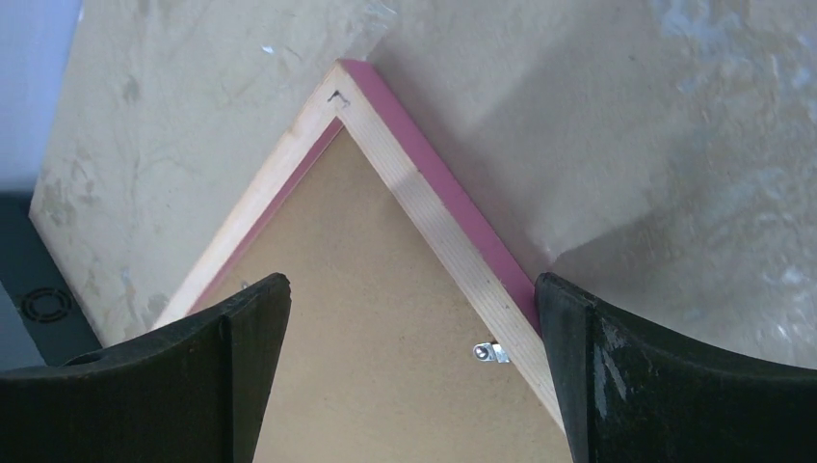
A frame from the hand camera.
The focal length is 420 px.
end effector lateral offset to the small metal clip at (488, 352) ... right 3.1 cm
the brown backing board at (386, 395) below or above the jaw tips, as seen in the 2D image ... below
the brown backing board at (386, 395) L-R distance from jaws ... left 1.3 cm
